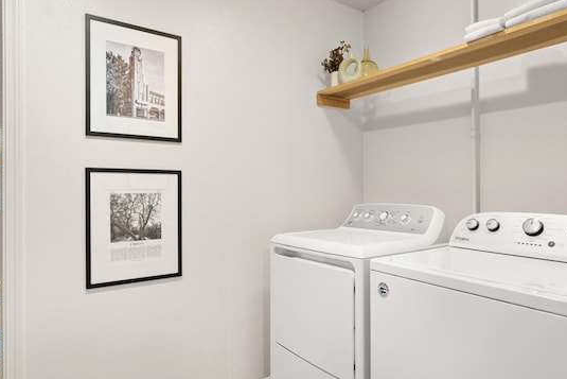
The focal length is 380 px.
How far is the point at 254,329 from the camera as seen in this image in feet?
7.15

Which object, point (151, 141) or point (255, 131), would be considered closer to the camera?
point (151, 141)

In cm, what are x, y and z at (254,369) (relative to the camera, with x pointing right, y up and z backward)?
(-16, -102, -217)

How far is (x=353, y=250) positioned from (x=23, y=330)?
1.36 metres

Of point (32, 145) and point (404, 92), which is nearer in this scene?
point (32, 145)

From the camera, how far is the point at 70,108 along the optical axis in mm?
1658

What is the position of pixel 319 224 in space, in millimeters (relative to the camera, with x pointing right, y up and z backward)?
(231, -223, -2440)

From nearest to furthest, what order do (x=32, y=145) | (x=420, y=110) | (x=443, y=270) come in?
(x=443, y=270)
(x=32, y=145)
(x=420, y=110)

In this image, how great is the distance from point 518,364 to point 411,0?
2.11 metres

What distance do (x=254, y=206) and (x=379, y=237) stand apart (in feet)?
2.37

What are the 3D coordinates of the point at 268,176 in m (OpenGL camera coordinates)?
(-0.09, 0.07, -2.23)

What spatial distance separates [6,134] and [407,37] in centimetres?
216

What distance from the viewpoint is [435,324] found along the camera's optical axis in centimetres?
122

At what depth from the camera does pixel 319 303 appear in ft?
5.49

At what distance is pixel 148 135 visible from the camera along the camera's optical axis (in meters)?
1.83

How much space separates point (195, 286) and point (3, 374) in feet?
2.70

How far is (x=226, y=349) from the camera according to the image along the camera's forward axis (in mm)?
2080

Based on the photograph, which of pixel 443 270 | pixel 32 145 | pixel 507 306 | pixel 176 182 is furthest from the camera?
pixel 176 182

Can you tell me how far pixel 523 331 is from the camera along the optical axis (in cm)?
100

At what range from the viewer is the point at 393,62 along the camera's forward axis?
2449 millimetres

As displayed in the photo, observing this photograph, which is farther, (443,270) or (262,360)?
(262,360)

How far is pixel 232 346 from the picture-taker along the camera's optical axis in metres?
2.10

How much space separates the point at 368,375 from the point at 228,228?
100 cm
